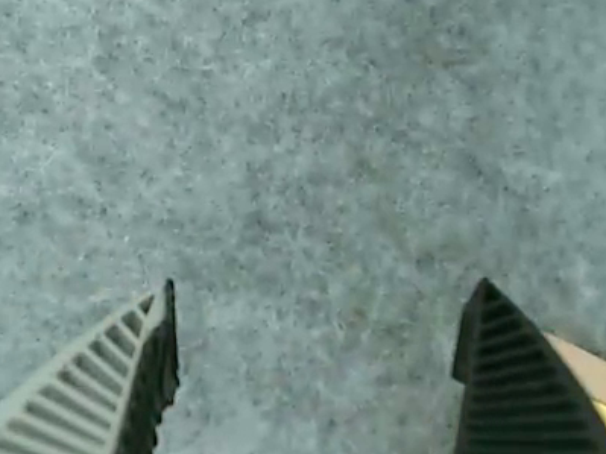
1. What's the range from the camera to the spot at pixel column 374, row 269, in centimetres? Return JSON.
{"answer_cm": 16.4}
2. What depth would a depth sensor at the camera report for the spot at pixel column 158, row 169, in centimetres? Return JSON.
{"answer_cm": 15.2}
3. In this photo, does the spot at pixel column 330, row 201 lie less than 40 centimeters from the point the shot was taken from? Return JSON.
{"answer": true}
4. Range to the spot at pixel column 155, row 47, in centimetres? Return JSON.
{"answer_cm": 15.0}
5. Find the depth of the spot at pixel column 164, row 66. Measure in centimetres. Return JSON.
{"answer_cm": 15.1}
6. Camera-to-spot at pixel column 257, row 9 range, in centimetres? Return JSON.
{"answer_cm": 15.4}
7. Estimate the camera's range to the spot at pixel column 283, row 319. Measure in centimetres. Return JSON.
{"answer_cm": 16.1}
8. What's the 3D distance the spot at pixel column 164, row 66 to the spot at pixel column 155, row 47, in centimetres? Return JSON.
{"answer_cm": 0.4}
